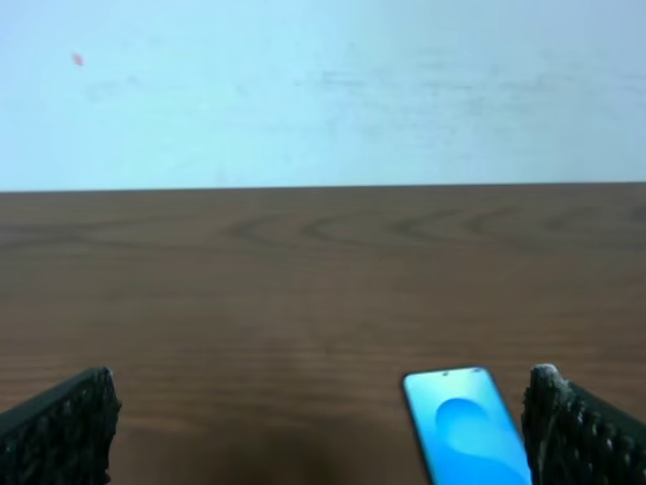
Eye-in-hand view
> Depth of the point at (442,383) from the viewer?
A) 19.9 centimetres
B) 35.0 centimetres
B
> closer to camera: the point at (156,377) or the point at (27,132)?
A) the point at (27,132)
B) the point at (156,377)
B
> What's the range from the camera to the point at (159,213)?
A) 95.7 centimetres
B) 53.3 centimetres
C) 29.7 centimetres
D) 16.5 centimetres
B
